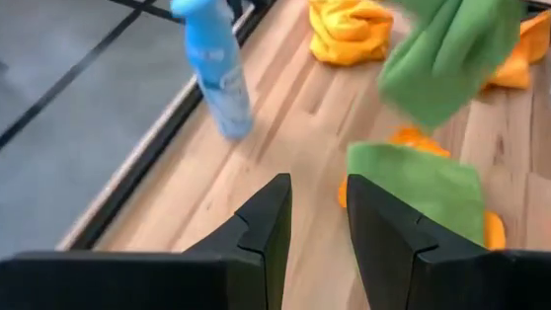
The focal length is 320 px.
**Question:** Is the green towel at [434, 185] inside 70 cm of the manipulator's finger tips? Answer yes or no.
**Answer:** yes

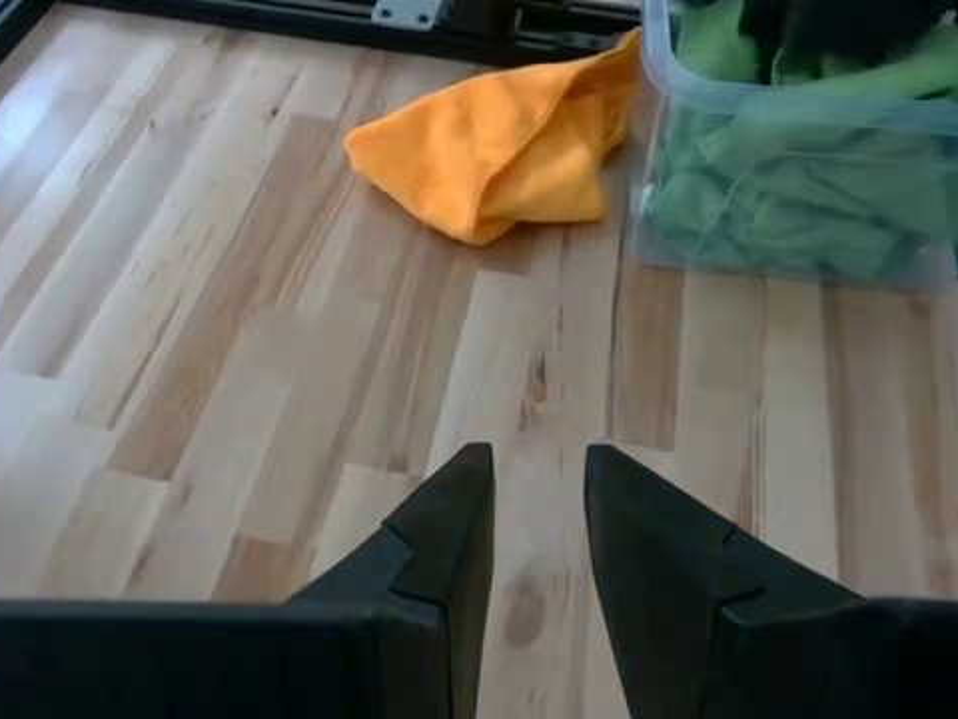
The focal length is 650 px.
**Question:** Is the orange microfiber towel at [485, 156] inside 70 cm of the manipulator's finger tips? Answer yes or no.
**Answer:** yes

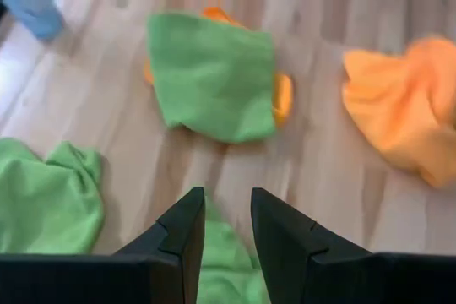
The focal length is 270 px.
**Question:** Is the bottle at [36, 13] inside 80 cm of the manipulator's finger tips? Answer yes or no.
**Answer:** yes

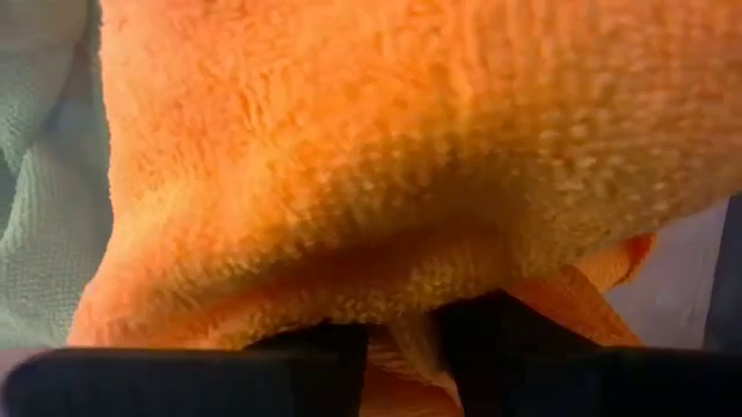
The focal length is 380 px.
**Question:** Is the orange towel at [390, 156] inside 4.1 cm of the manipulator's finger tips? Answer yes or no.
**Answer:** no

